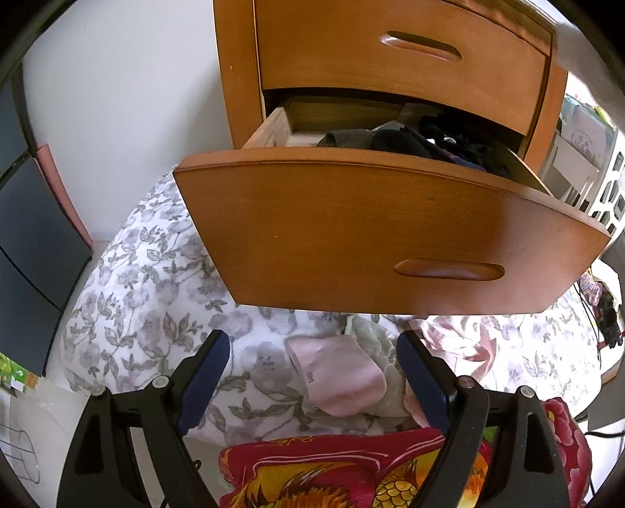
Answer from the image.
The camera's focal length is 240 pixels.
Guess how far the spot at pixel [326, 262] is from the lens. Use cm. 16.3 centimeters
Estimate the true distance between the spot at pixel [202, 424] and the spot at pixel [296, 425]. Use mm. 129 millimeters
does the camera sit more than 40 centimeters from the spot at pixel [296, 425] no
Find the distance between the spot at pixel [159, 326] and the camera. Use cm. 33.5 centimeters
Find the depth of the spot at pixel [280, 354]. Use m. 0.315 meters
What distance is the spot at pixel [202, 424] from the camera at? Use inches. 9.7 inches
